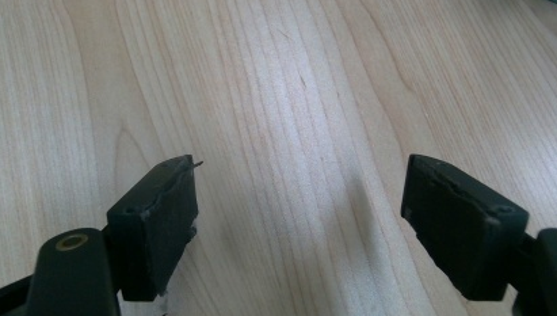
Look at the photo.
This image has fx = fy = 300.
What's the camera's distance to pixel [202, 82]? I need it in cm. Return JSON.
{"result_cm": 13.1}

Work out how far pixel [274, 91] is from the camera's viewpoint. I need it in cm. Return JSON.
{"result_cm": 13.3}

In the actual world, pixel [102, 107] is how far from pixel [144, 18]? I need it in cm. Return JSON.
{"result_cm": 4.6}

